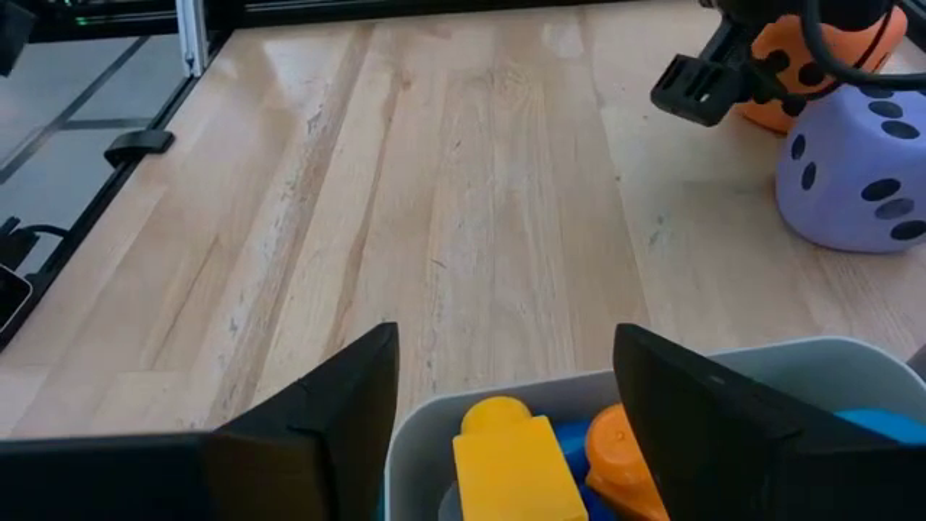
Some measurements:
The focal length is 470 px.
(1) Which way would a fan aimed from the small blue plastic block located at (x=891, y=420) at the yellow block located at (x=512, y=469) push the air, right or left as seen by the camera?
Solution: left
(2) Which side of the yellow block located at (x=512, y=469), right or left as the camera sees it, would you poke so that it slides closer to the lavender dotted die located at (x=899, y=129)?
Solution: left
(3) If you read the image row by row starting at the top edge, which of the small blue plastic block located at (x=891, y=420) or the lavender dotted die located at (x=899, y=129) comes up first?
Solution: the lavender dotted die
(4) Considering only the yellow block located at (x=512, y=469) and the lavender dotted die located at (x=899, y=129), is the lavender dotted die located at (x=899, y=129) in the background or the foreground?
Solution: the background
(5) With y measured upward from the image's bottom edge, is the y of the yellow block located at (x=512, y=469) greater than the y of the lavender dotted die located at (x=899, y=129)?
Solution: no
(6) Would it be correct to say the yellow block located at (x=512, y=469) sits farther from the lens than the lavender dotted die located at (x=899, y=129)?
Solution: no
